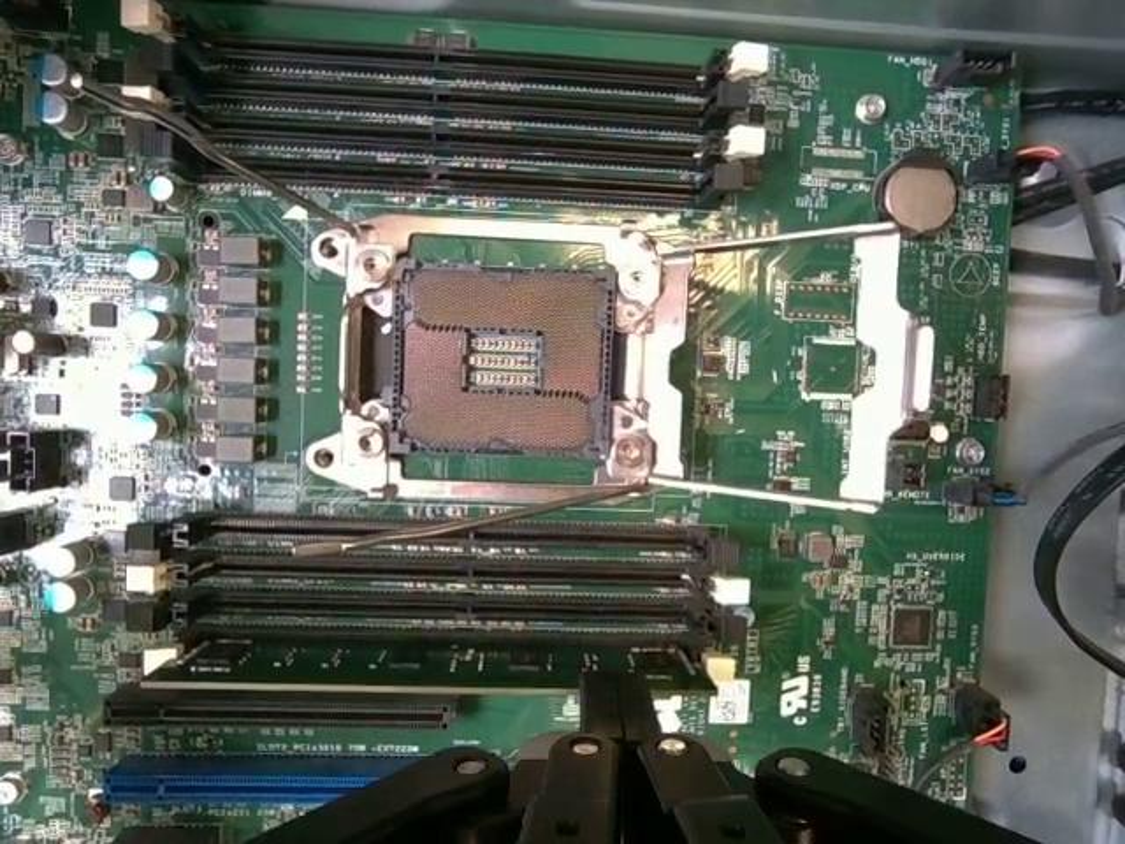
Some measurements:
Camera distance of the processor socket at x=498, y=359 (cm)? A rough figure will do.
19
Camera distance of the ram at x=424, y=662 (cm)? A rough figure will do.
18
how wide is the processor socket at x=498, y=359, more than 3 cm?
yep
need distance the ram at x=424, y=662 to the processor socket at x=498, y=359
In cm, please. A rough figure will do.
8
